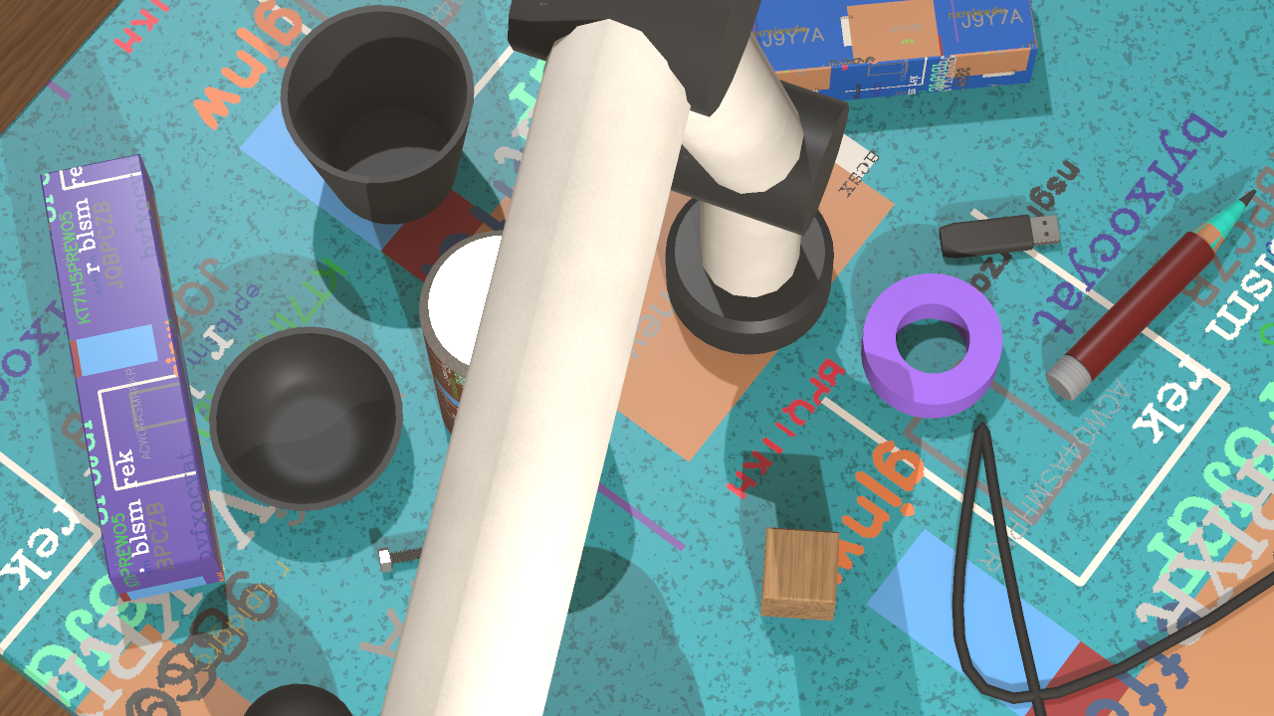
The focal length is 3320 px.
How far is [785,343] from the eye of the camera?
1.441m

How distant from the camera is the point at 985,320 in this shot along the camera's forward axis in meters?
1.431

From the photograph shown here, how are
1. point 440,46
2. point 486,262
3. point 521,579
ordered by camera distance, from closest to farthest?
point 521,579
point 486,262
point 440,46

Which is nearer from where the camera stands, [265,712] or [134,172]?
[265,712]

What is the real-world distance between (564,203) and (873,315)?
0.541m

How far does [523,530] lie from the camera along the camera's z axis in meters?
0.887

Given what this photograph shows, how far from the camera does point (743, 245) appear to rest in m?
1.362

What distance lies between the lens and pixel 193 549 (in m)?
1.382

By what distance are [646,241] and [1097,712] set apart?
1.791ft

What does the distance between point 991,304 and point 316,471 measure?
11.93 inches

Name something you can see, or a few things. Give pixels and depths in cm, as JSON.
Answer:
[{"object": "cube", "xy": [799, 574], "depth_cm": 138.3}]

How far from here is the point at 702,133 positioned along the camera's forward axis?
1105mm

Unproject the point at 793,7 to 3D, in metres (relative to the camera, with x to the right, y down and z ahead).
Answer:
(0.069, -0.154, 1.460)

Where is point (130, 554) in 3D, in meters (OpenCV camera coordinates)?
(-0.210, 0.082, 1.382)

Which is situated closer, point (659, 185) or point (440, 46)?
point (659, 185)

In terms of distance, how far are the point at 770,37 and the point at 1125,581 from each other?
28.2cm

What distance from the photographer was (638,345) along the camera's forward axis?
4.757ft

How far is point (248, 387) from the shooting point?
1430 mm
